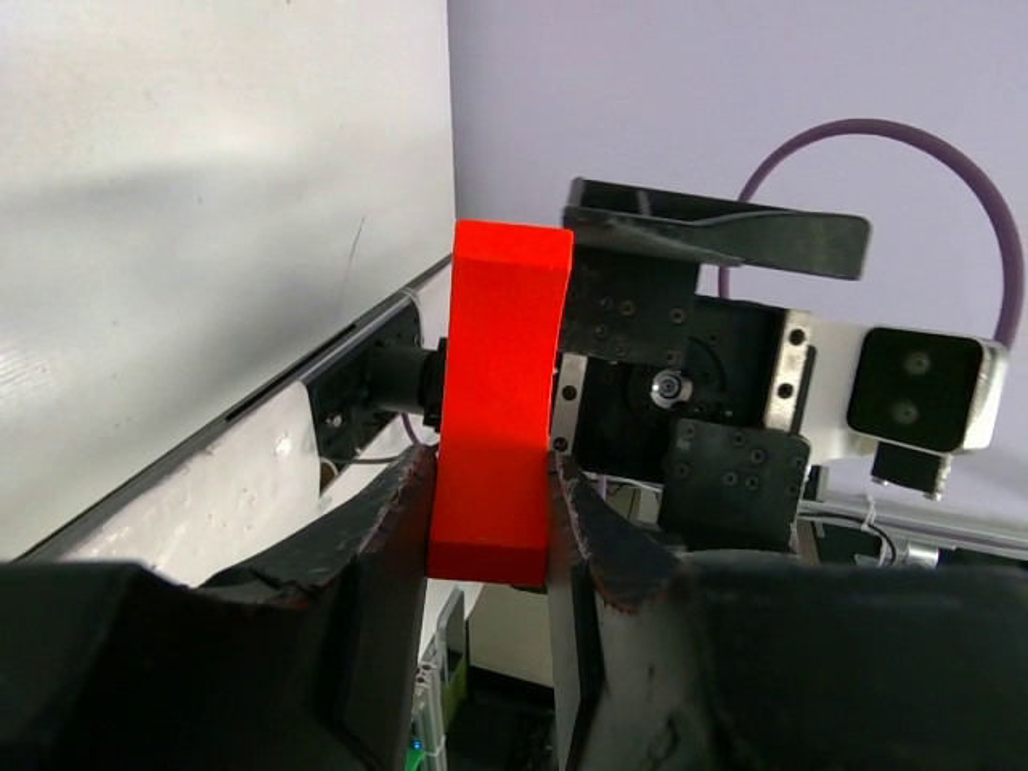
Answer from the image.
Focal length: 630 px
Input: What's the minimum gripper opening that fits around the red block at pixel (498, 410)?
Output: 2.5 cm
Input: how long is the red block at pixel (498, 410)
Output: 7.7 cm
